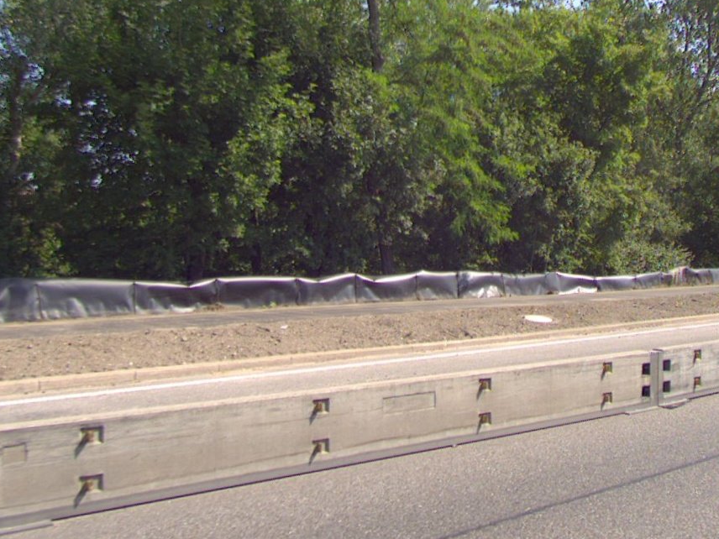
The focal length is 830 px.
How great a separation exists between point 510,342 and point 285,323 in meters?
3.44

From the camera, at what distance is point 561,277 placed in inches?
883

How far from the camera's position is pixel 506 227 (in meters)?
19.8

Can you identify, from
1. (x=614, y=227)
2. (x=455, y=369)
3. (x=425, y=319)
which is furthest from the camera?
(x=614, y=227)

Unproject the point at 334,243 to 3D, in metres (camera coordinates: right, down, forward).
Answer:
(-0.54, -0.58, 18.93)

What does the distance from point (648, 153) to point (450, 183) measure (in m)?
12.8

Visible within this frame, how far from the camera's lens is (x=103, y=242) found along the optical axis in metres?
16.7

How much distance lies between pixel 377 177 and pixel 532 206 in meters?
4.56

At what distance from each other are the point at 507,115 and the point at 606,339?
33.2 feet

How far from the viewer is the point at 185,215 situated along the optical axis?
15895 mm

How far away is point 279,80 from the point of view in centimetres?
1762

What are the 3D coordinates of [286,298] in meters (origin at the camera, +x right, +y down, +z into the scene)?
(-1.42, 0.54, 16.60)

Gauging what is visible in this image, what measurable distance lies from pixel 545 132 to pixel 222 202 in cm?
1171

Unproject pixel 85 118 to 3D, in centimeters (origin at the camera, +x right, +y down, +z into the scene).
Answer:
(-553, -294, 1713)

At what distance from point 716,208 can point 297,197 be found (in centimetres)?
2649

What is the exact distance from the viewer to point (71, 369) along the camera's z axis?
360 inches

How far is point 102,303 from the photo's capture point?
1432 cm

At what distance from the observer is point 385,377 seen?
370 inches

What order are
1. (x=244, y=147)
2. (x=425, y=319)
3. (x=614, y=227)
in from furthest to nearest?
(x=614, y=227) > (x=244, y=147) > (x=425, y=319)

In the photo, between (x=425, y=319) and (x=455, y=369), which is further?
(x=425, y=319)

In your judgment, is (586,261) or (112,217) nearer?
(112,217)

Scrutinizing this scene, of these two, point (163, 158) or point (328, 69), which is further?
point (328, 69)

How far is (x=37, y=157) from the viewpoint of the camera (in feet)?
62.1
